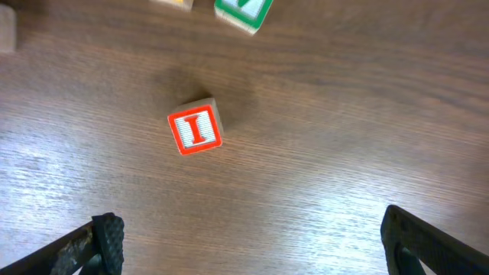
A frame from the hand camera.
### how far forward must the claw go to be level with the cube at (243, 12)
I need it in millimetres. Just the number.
92

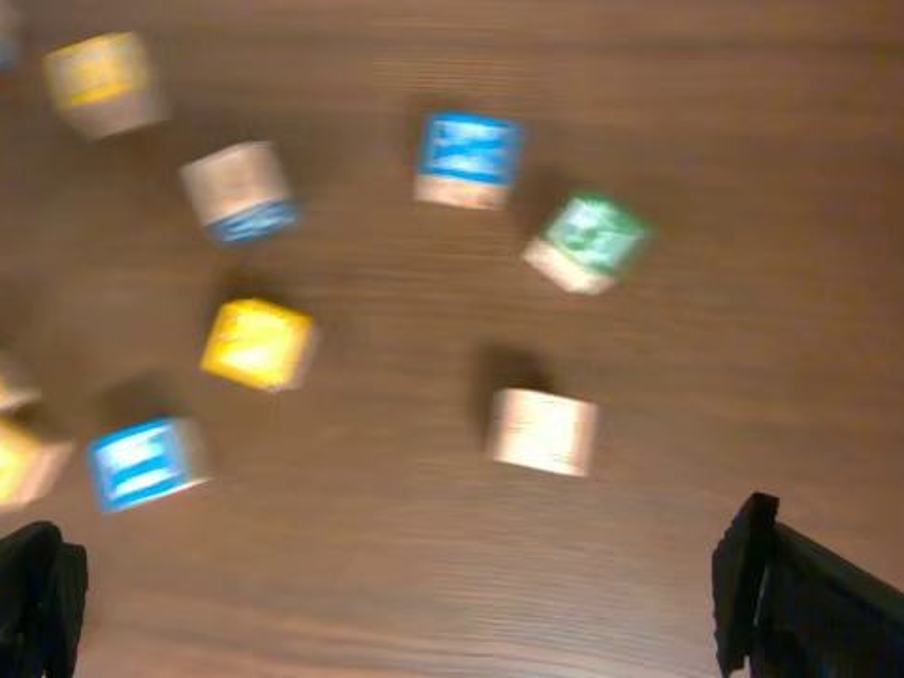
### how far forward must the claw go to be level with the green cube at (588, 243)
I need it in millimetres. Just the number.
186

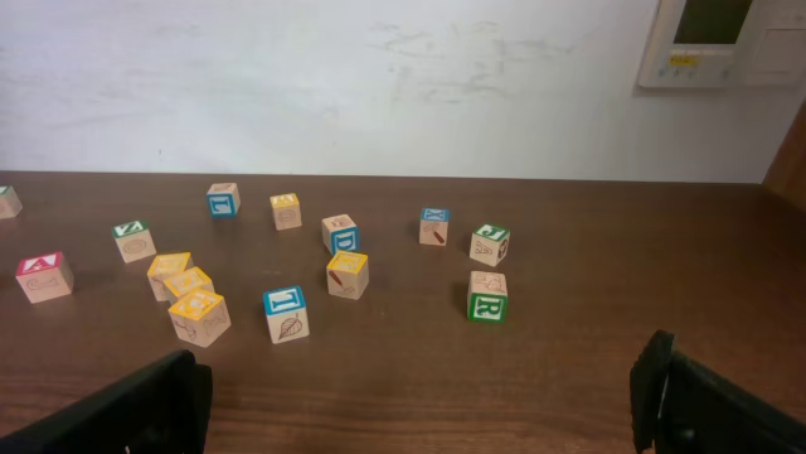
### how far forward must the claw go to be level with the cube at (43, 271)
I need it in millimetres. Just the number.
234

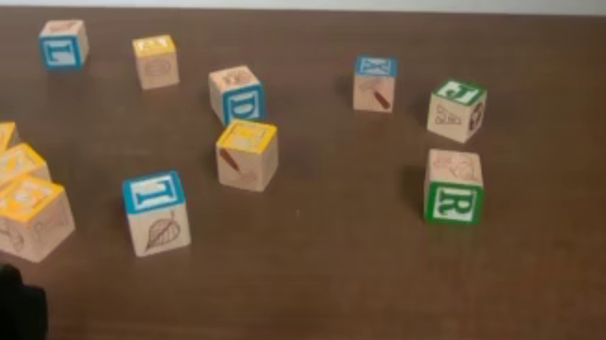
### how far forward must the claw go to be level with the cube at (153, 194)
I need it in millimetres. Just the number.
198

